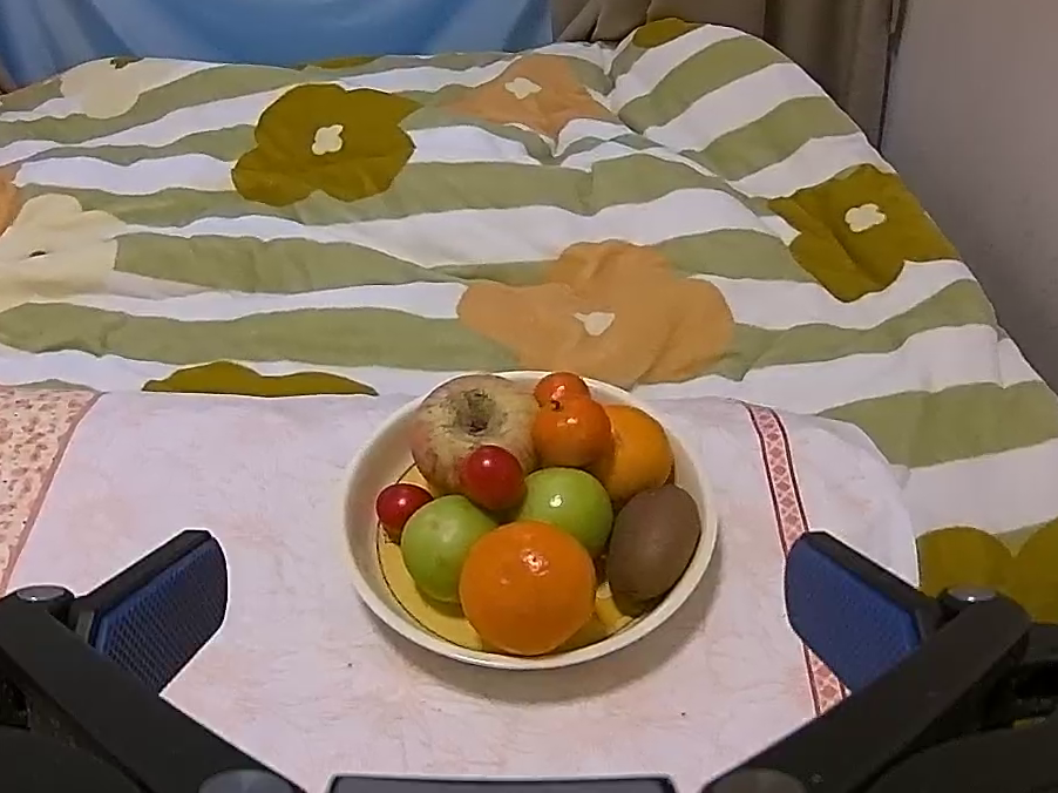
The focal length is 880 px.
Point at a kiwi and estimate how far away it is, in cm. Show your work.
Position in the image: (653, 539)
Opposite edges: (612, 530), (692, 557)
Size in pixels = sqrt((692 - 612)^2 + (557 - 530)^2) = 84 px
True size ≈ 4.2 cm
Depth = focal length * true size / size in pixels = 880 * 4.2 / 84 = 44.0 cm
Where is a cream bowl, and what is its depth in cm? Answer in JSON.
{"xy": [370, 550], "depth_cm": 45.6}
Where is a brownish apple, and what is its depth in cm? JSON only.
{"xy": [469, 421], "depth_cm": 45.8}
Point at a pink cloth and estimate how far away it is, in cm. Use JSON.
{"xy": [276, 668], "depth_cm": 41.1}
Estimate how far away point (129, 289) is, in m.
0.967
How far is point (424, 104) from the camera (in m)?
1.164
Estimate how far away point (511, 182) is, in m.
1.023
